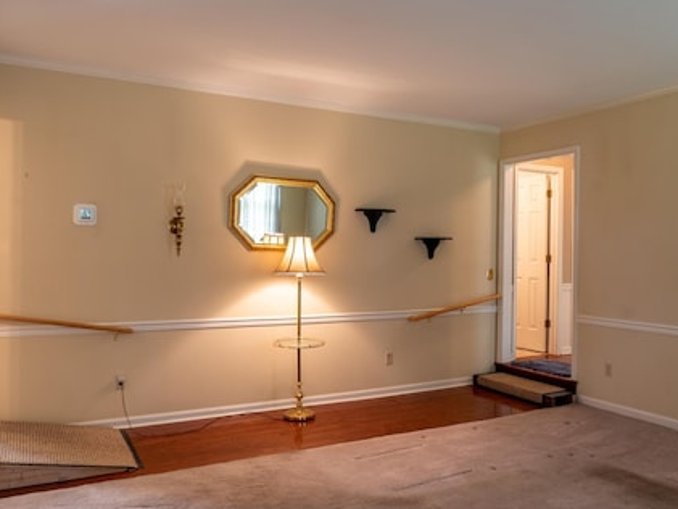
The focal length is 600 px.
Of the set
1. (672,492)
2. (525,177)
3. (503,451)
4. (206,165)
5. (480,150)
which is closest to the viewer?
(672,492)

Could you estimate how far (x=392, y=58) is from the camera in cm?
387

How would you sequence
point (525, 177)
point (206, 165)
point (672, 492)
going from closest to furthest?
point (672, 492) → point (206, 165) → point (525, 177)

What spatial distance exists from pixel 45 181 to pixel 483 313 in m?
3.99

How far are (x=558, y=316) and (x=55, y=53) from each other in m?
5.54

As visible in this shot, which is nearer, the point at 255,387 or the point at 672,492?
the point at 672,492

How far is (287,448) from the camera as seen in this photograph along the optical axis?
13.0 feet

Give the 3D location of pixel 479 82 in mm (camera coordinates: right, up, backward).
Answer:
(1032, 1262, -4349)

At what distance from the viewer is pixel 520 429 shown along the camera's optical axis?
4337 mm

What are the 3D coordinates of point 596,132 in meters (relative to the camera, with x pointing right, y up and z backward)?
(2.18, 1.03, -4.93)

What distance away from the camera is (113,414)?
4369mm

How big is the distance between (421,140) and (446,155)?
1.05ft

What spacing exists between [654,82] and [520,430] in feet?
8.93

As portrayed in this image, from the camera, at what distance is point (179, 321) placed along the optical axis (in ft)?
15.0

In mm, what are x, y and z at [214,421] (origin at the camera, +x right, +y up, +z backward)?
(-917, -1242, -4575)

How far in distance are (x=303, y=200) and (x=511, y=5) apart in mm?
2451

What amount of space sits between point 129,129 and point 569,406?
13.5ft

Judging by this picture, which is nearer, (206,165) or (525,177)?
(206,165)

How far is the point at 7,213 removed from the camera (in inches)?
161

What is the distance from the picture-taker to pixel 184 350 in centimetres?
459

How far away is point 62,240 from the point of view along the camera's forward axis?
13.8ft

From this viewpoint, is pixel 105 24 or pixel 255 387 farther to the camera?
pixel 255 387

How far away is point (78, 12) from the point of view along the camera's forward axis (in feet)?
10.8
